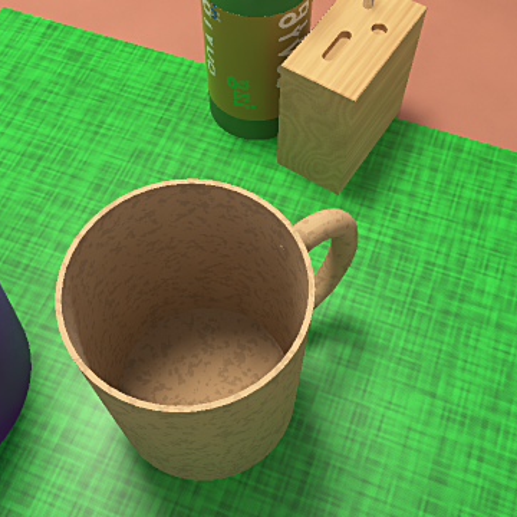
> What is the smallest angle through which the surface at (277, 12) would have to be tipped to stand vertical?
about 1 deg
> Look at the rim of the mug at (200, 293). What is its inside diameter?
about 7.2cm
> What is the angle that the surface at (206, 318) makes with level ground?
about 0 deg
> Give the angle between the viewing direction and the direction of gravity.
about 29 deg
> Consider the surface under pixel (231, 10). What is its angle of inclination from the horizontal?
about 89 deg
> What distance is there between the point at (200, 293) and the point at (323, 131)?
about 8.8cm
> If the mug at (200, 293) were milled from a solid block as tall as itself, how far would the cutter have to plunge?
about 9.2cm
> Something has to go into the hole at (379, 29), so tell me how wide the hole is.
about 0.7cm
